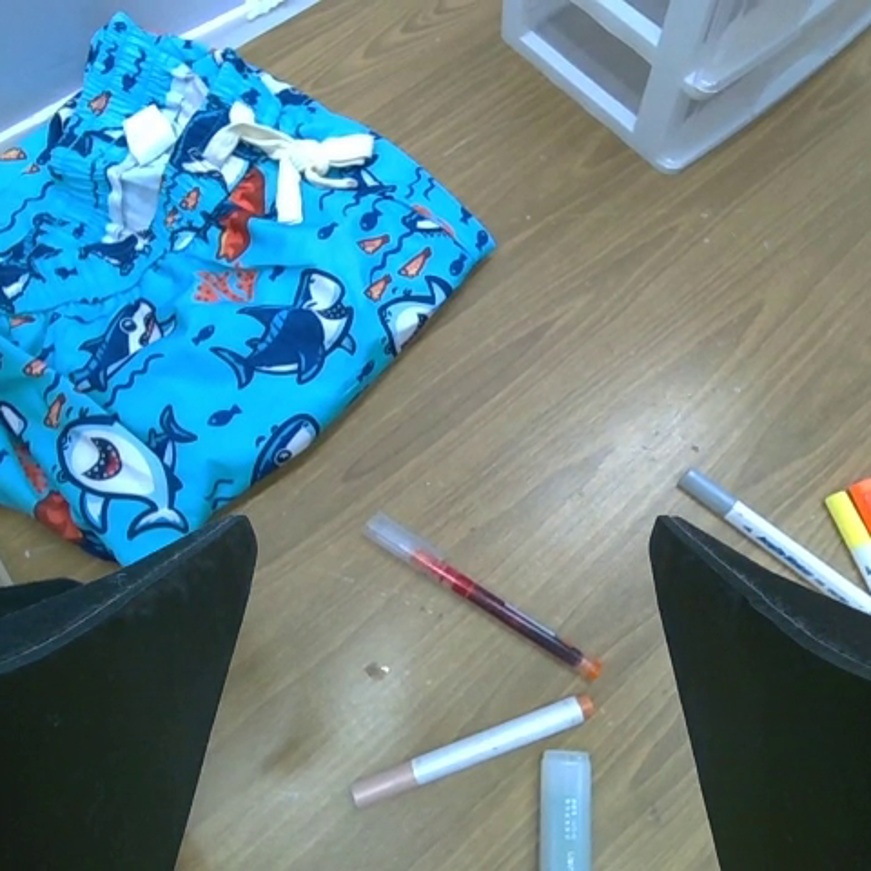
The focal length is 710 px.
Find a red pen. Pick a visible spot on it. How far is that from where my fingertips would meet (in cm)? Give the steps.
Where the fingertips would meet: pixel (449, 534), depth ≈ 14.9 cm
Red pen: pixel (396, 539), depth ≈ 37.7 cm
Forward = object depth - fingertip depth = 37.7 - 14.9 = 22.8 cm
Right of the fingertips ≈ -3.8 cm
Down from the fingertips ≈ 3.2 cm
Straight-line distance = √(forward² + right² + down²) = √(22.8² + (-3.8)² + 3.2²) = 23.3 cm
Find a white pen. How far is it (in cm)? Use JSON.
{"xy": [706, 490], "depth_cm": 38.6}
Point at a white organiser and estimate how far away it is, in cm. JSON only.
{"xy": [675, 73], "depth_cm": 40.3}
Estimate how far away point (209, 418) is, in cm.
37.0
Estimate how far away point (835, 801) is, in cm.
7.4
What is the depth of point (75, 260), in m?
0.416
